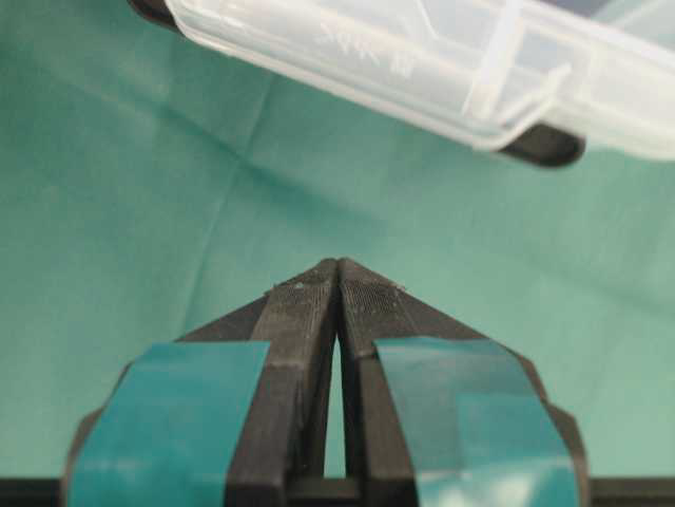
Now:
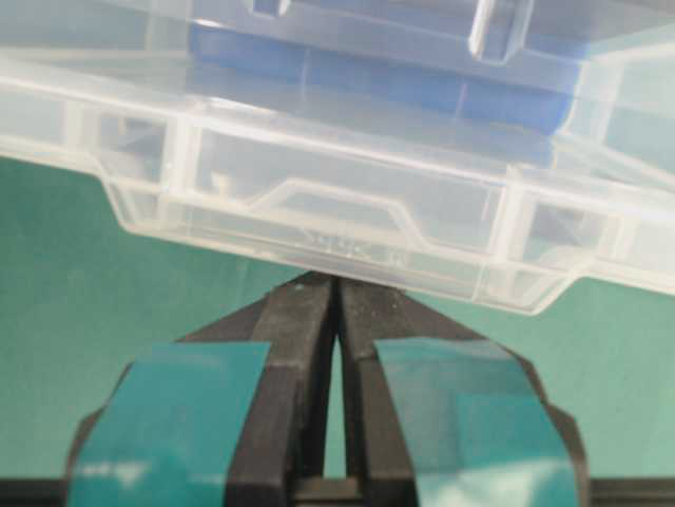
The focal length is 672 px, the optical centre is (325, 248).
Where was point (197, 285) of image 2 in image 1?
[170, 218]
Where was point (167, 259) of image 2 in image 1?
[146, 188]
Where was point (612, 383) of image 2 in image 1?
[551, 373]
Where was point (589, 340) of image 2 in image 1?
[534, 326]
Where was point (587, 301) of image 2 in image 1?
[537, 288]
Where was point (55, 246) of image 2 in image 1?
[38, 159]
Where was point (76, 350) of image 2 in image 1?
[35, 267]
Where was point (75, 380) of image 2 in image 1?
[27, 299]
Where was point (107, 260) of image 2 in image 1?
[86, 180]
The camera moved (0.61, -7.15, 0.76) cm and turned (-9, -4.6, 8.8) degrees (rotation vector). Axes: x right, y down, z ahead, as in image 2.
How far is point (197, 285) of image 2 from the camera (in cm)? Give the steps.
In image 1: (170, 218)
Lens distortion: small
Without the rotation = (170, 218) rotated by (9, 4.6, -8.8) degrees = (213, 132)
Disparity in y = 132 − 285 = -153 px
Pixels from centre = 132 − 248 = -116 px
Depth = (focal length × move down − pixels from centre × move ahead) ÷ disparity = (672 × (-7.15) − (-116) × 0.76) ÷ (-153) = (-4804.8 − (-88.16)) ÷ (-153) = -4716.64 ÷ (-153) = 30.8 cm
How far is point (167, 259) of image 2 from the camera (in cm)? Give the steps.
In image 1: (146, 188)
Lens distortion: small
Without the rotation = (146, 188) rotated by (9, 4.6, -8.8) degrees = (184, 106)
Disparity in y = 106 − 259 = -153 px
Pixels from centre = 106 − 248 = -142 px
Depth = (focal length × move down − pixels from centre × move ahead) ÷ disparity = (672 × (-7.15) − (-142) × 0.76) ÷ (-153) = (-4804.8 − (-107.92)) ÷ (-153) = -4696.88 ÷ (-153) = 30.7 cm
